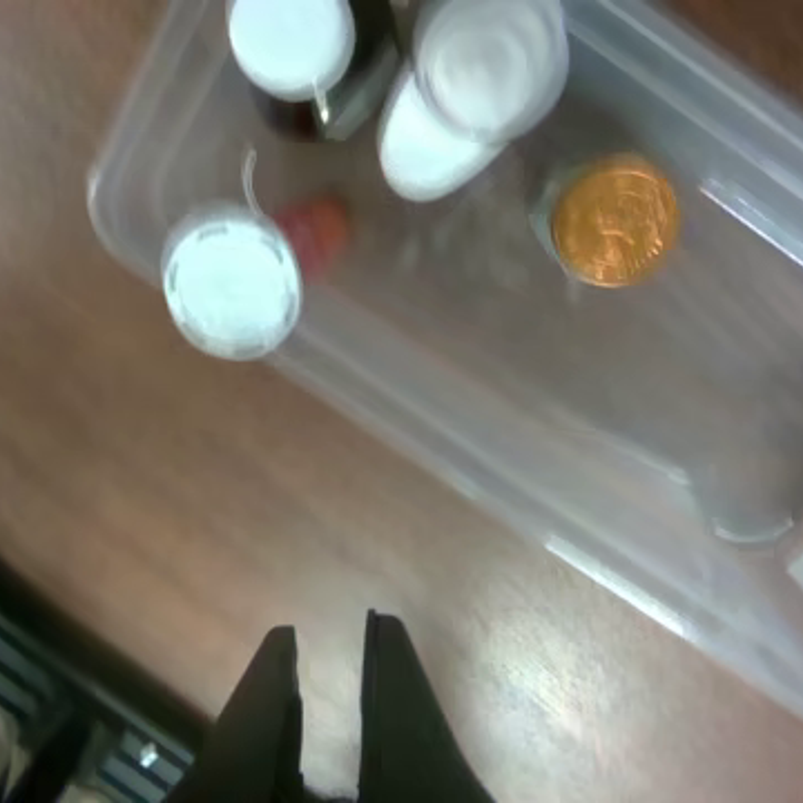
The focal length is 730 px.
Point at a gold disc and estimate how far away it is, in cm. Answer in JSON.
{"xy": [614, 213], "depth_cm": 23.6}
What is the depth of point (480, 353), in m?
0.312
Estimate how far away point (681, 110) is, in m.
0.271
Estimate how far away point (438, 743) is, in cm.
6.4
